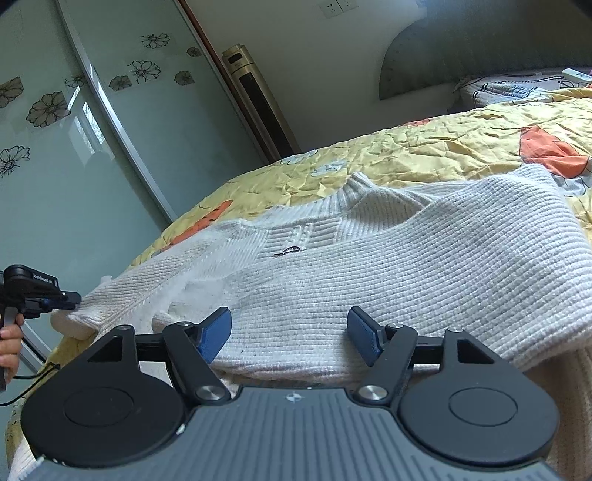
### Checking: how far is the point at (446, 105) from my camera right now in cm?
About 100.7 centimeters

### i need the depth for the point at (288, 118)
Give it in cm.
About 132.6 centimeters

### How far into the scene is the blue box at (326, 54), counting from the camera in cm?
Not in view

### What depth would a depth sensor at the camera report for the yellow patterned quilt at (426, 148) in cm?
About 34.5 centimeters

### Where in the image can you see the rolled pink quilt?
Not in this picture

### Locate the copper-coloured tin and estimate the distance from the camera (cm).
Not in the image

### How far back from the lens is the tall gold air conditioner in cm?
About 114.0 centimeters

